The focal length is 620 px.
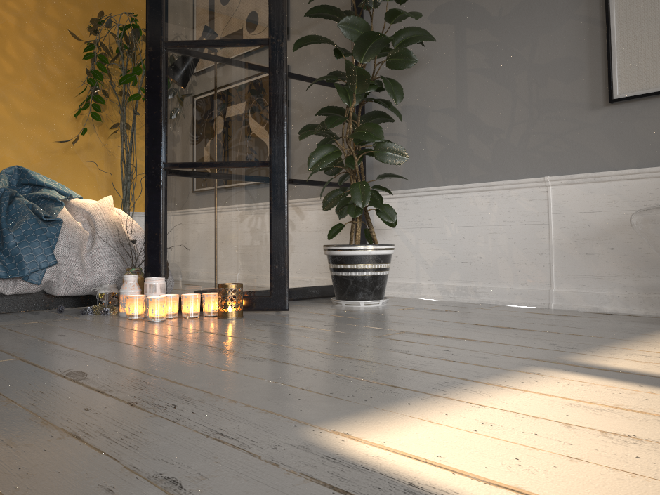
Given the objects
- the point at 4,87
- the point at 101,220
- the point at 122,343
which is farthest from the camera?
the point at 4,87

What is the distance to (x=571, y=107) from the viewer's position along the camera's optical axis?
9.04 feet

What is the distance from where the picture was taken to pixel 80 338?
2.07 meters

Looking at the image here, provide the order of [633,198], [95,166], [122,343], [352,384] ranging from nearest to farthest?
[352,384]
[122,343]
[633,198]
[95,166]

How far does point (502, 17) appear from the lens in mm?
3000

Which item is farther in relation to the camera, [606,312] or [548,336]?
[606,312]

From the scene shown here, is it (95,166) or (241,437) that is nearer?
(241,437)

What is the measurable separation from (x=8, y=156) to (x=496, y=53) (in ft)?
12.4

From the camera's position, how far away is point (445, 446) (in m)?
0.96

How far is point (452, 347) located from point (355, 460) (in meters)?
0.97

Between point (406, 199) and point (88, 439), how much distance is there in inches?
105

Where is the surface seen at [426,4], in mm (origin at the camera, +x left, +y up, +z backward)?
(-532, 1338, -3342)

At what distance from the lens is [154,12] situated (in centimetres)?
276

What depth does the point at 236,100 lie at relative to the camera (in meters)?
2.75

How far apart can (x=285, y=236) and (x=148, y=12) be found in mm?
1198

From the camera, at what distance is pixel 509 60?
298 centimetres

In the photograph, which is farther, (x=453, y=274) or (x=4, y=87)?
(x=4, y=87)

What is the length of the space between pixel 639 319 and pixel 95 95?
413cm

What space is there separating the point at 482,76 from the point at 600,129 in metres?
0.69

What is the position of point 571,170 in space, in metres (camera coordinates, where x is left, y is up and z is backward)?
(-1.08, 0.35, -2.77)

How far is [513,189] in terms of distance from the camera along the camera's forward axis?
298 cm

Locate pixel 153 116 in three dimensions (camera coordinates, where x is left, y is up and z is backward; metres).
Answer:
(0.80, 0.59, -2.76)

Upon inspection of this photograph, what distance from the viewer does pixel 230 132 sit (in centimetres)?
276
